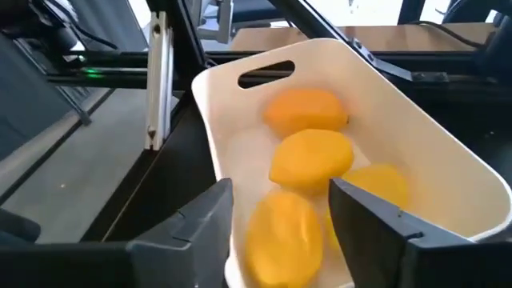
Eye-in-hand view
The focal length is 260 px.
<question>Please say distance from gripper finger tip until the tray at column 416, row 144. Roughly is fine. Write numbers in words.</question>
<answer>eleven centimetres</answer>
<question>How far ahead of your fingertips is the yellow lemon at column 285, row 230, counting only the way the gripper faces? Roughly is fine. Write numbers in words.</question>
<answer>four centimetres</answer>
<question>wrist camera vertical offset from the gripper's centerline to the yellow lemon at column 285, row 230
Roughly is fine. Write numbers in words.</question>
<answer>five centimetres down</answer>
